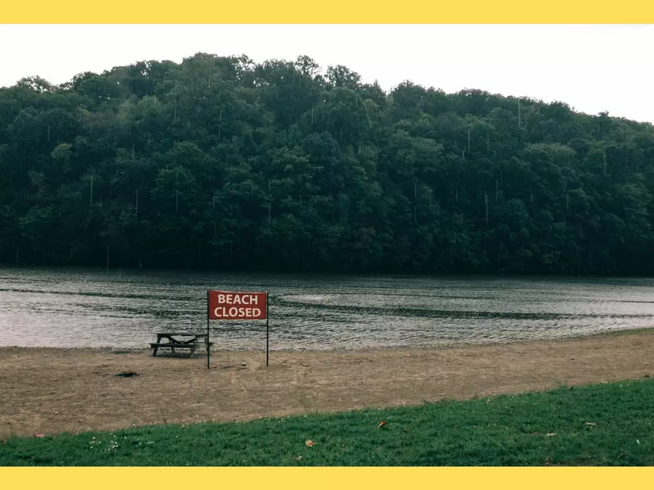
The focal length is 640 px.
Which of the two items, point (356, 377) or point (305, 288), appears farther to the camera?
point (305, 288)

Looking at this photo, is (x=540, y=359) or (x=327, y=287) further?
(x=327, y=287)

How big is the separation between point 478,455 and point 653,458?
2.19 meters

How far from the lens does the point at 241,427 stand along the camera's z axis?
418 inches

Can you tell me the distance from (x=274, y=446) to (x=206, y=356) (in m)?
11.6

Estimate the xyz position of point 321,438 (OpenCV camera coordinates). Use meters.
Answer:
(-0.08, 2.93, 9.73)

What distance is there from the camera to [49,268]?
7890 centimetres

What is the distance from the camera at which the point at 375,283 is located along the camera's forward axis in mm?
66454

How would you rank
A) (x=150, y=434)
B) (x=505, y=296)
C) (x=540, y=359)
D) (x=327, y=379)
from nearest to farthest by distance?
(x=150, y=434) → (x=327, y=379) → (x=540, y=359) → (x=505, y=296)

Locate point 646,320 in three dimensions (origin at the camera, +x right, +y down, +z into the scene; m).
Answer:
(17.37, 4.09, 34.89)

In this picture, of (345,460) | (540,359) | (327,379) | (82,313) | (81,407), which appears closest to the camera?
(345,460)

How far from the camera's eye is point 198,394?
14373 mm

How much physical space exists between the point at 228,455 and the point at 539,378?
10145 millimetres

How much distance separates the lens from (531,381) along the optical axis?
52.4ft

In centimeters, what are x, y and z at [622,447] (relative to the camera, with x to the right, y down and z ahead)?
(399, 273, 864)

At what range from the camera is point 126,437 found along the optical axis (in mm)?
10039

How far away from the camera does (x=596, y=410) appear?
1095cm

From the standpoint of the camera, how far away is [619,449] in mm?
8617

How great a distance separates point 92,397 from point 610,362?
14646mm

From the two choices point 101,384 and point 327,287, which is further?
point 327,287

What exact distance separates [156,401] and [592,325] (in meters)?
25.2

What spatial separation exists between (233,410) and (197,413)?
72 centimetres

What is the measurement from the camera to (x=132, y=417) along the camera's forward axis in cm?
1224
